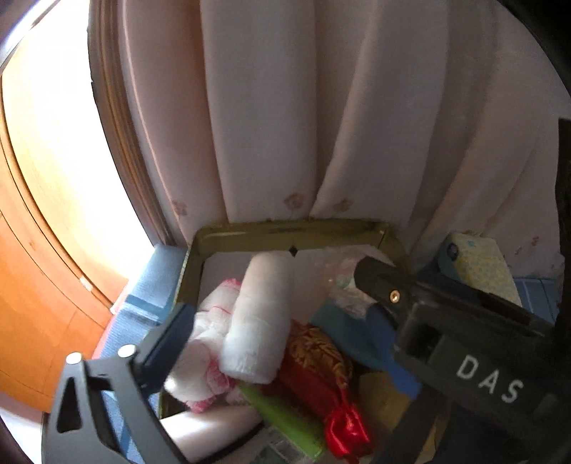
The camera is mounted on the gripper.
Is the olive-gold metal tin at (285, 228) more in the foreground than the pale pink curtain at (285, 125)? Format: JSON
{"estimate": false}
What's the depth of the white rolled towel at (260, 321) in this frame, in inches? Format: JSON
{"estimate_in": 5.4}
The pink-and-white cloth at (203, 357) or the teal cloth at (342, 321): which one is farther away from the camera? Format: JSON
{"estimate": "teal cloth"}
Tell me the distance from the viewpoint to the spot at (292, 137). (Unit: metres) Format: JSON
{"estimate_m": 0.129}
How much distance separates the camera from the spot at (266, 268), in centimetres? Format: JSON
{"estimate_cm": 17.0}
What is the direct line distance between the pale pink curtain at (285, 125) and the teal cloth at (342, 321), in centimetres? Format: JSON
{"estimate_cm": 15.5}
